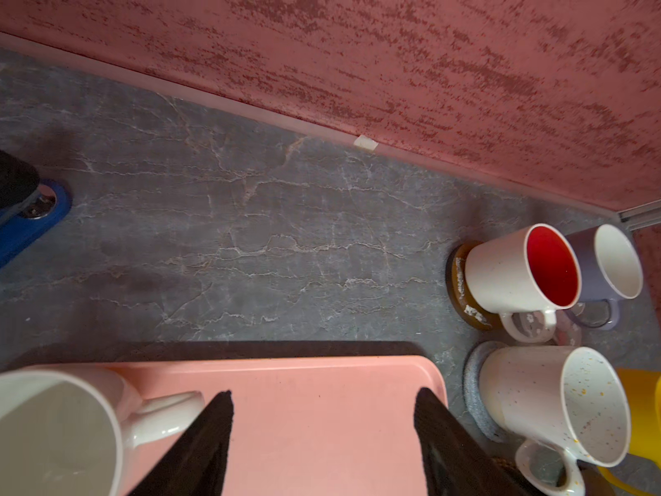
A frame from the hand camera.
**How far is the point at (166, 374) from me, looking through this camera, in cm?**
22

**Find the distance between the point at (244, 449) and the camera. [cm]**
23

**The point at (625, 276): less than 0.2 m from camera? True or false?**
False

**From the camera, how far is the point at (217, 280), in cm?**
26

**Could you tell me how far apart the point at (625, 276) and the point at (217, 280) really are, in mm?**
496

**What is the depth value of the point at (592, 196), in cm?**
54

